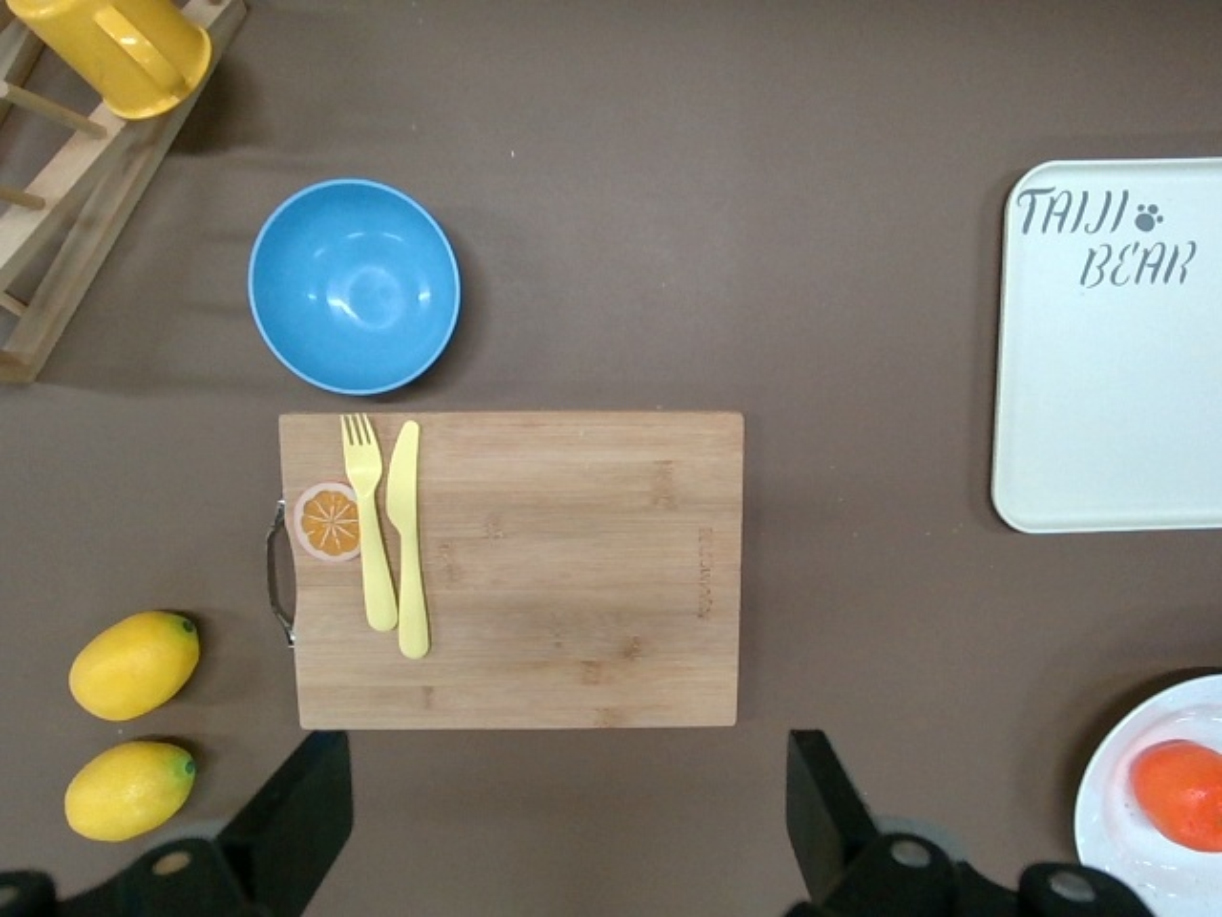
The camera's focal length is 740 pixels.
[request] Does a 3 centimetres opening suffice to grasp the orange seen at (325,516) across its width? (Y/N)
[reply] N
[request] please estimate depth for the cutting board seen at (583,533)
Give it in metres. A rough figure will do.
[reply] ~0.54 metres
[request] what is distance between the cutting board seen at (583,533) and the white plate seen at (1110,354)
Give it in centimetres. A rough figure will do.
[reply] ~41 centimetres
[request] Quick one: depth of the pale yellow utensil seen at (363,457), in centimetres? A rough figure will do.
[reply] ~52 centimetres
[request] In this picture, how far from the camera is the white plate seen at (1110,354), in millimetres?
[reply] ~534 millimetres
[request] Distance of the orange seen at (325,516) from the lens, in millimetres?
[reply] ~528 millimetres
